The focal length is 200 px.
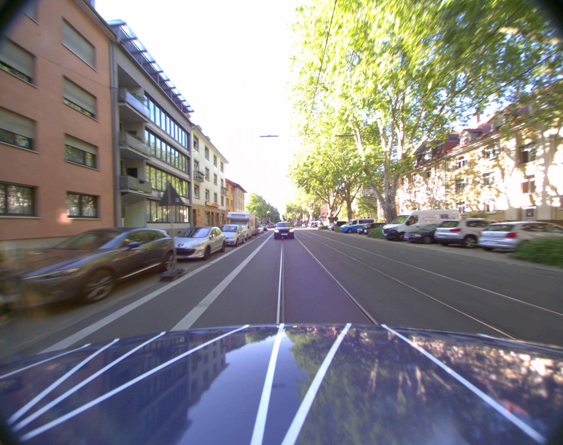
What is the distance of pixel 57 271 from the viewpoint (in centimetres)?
368

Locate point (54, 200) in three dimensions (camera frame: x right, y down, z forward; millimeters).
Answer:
(-10720, -1149, 9303)

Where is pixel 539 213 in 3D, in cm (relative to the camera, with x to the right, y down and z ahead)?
(2245, -94, 1726)

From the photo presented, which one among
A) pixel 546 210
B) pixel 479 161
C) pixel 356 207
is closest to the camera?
pixel 546 210

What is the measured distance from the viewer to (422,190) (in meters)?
31.6

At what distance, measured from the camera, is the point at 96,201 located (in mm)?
11497

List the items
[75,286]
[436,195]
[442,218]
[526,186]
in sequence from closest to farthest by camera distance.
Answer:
[75,286], [442,218], [526,186], [436,195]

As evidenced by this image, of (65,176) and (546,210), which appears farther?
(546,210)

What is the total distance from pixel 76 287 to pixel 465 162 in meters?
34.6

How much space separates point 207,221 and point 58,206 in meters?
19.7

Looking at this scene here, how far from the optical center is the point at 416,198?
33.3 m

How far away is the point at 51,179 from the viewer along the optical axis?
9181 millimetres

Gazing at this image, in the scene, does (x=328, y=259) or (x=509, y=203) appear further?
(x=509, y=203)

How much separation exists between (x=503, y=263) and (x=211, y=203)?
95.7ft

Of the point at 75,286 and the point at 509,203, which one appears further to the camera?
the point at 509,203

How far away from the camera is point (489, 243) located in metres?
9.38

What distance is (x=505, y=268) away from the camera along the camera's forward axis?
286 inches

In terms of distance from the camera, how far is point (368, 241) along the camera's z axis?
56.9ft

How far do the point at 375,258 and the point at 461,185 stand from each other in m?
25.7

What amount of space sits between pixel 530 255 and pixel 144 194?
20.7m

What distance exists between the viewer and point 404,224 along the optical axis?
15.3 metres

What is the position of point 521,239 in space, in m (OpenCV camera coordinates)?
(10.31, 0.64, 8.52)

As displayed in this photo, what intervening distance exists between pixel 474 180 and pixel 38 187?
3659 cm
